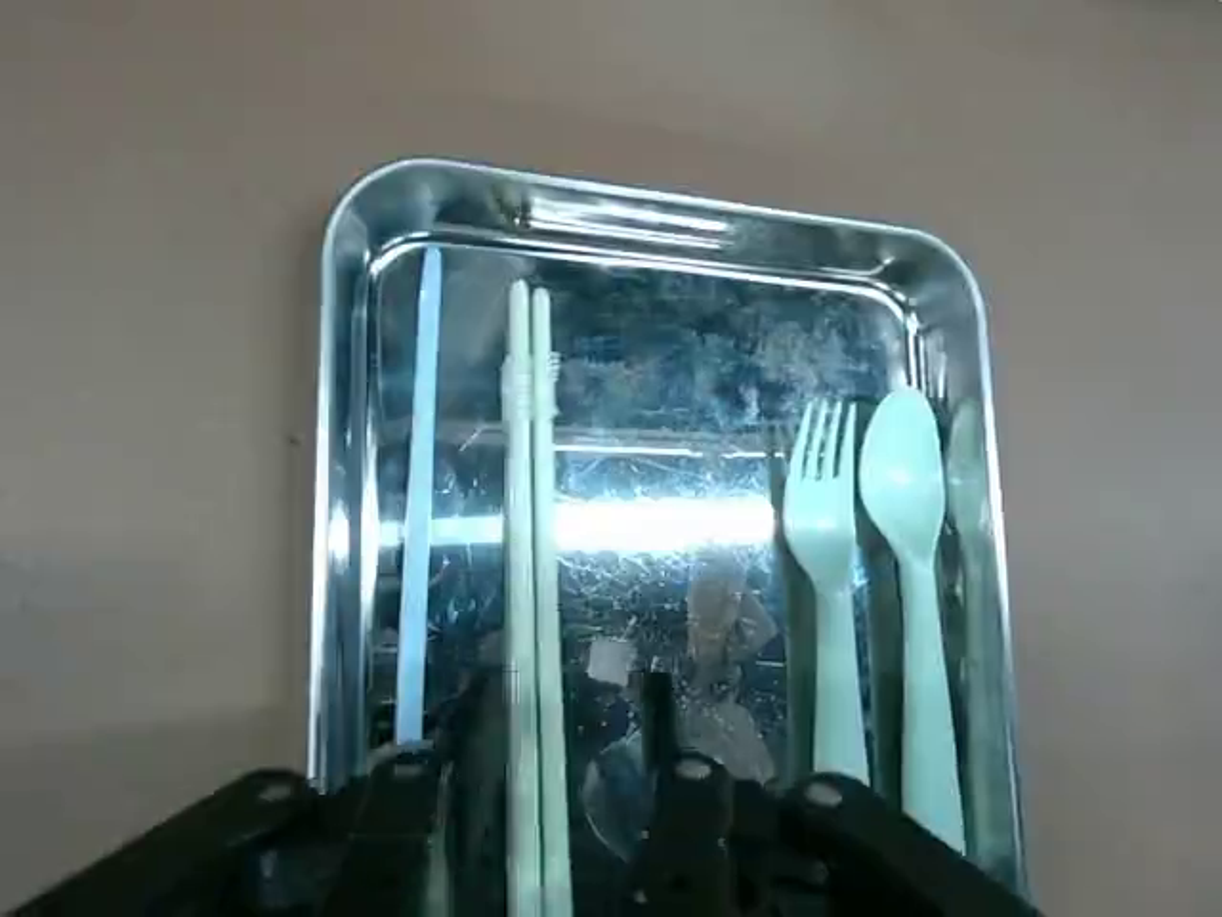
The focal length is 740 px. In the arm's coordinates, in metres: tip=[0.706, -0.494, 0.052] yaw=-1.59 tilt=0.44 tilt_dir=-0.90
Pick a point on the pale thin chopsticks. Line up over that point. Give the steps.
Pale thin chopsticks: pixel (529, 572)
Spot straight below the gripper: (528, 681)
Error right in the image ≈ -0.001 m
Error up in the image ≈ 0.029 m
Image right, in the arm's axes = (cos(yaw), sin(yaw)) = (cos(-1.59), sin(-1.59)) = (-0.019, -1.000)
Image up, in the arm's axes = (-sin(yaw), cos(yaw)) = (1.000, -0.019)
Move = error right × image right + error up × image up = -0.001 × (-0.019, -1.000) + 0.029 × (1.000, -0.019) = (0.029, 0.000) m
Target = tip + move = (0.706, -0.494) + (0.029, 0.000) = (0.735, -0.494) m
Length of the move = √(0.029² + 0.000²) = 0.029 m
Already lined up (within 0.02 m)? 0.029 ≥ 0.02, so no
